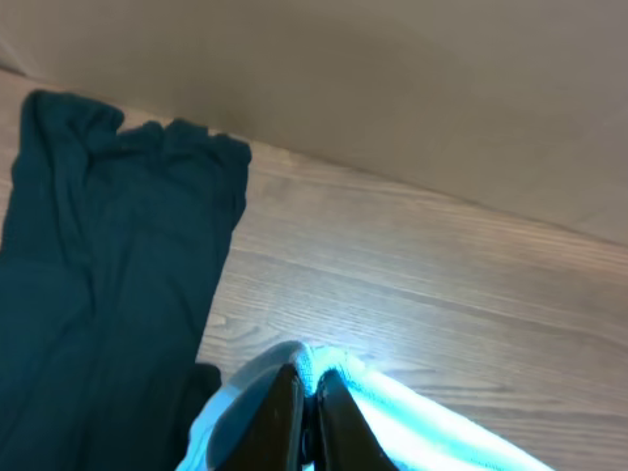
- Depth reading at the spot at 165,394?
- 44.7 cm.
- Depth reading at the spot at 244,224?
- 56.3 cm.
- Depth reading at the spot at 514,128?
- 46.4 cm.
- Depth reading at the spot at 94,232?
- 49.4 cm.
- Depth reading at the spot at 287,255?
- 55.7 cm.
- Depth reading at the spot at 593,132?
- 44.3 cm.
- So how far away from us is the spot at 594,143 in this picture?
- 45.8 cm.
